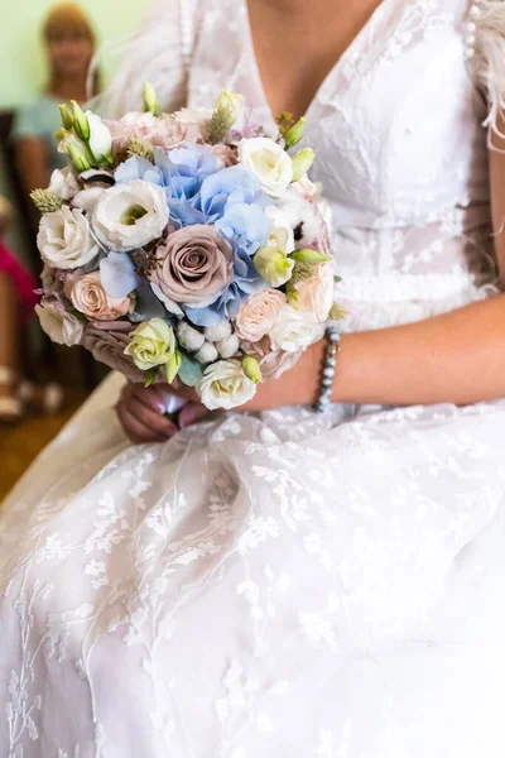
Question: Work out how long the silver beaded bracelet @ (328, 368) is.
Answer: 7.1 centimeters

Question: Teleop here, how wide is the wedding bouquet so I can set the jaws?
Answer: 23.1 centimeters

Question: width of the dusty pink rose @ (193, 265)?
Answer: 5.5 centimeters

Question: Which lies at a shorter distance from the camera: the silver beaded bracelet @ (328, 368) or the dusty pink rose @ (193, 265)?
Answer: The dusty pink rose

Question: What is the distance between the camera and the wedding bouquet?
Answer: 79.4 centimeters

